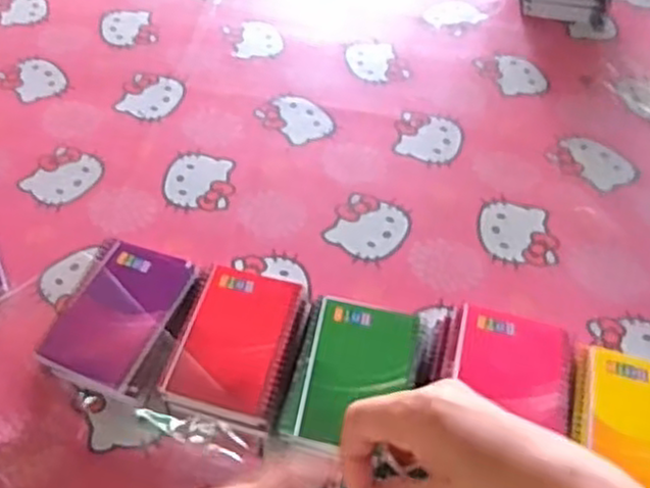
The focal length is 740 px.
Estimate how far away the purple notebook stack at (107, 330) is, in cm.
63.0
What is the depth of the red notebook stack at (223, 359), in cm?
61.4
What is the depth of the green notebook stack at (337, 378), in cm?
59.5
